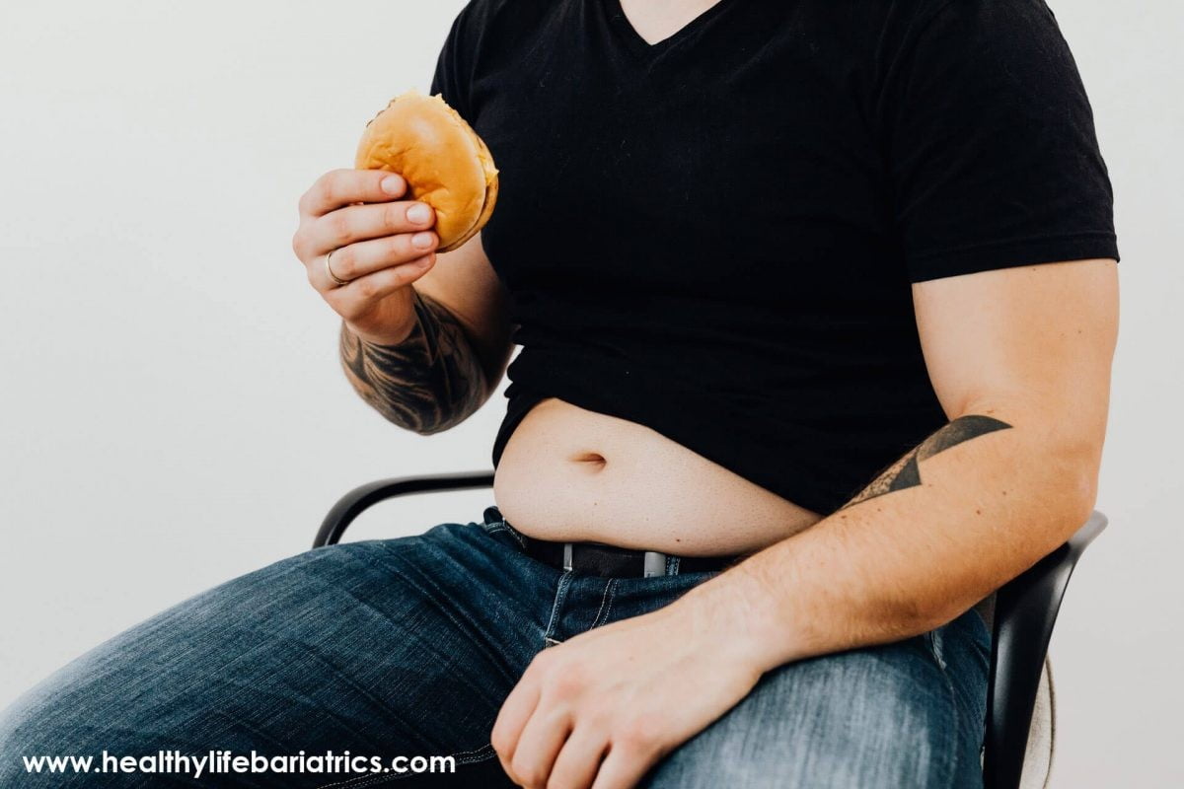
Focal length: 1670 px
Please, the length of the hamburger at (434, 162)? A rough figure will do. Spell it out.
Four inches
